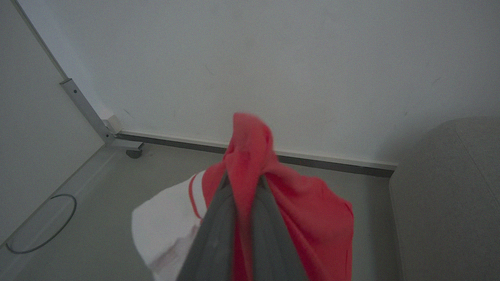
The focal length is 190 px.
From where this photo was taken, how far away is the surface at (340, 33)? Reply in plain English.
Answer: From the lens, the surface at (340, 33) is about 16.8 inches away.
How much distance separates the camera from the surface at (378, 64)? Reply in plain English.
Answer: The surface at (378, 64) is at a depth of 17.4 inches.
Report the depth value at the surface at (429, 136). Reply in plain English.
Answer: The depth of the surface at (429, 136) is 15.6 inches.
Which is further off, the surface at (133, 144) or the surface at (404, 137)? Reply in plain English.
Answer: Between the surface at (133, 144) and the surface at (404, 137), the one lying at greater depth is the surface at (133, 144).
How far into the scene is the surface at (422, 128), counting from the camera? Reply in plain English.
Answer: The picture puts the surface at (422, 128) at a depth of 19.8 inches.
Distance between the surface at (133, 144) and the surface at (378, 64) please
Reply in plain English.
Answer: Taking depth into account, the surface at (133, 144) and the surface at (378, 64) are 37.3 inches apart.
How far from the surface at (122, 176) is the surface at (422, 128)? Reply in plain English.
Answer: The vector from the surface at (422, 128) to the surface at (122, 176) has a length of 43.2 inches.
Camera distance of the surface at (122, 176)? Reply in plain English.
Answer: The distance between the lens and the surface at (122, 176) is 32.9 inches.
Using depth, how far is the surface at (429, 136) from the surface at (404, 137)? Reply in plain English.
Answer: The segment joining the surface at (429, 136) and the surface at (404, 137) has a length of 6.1 inches.
